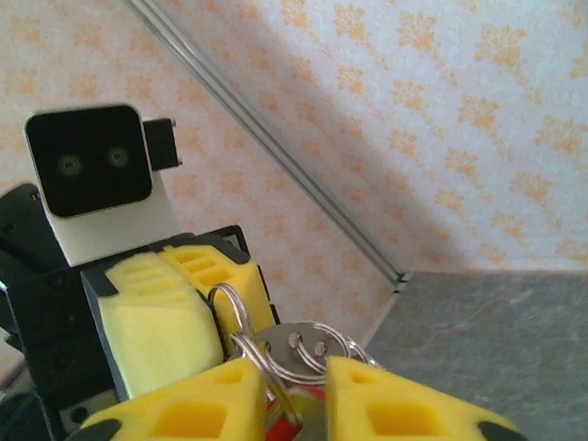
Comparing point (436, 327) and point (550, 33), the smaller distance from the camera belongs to point (550, 33).
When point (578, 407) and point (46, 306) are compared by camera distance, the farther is point (578, 407).
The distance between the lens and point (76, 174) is 162 mm.
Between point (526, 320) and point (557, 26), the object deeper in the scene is point (526, 320).
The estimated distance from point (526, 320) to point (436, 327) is 157 mm.
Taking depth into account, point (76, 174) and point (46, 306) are 51 mm apart.
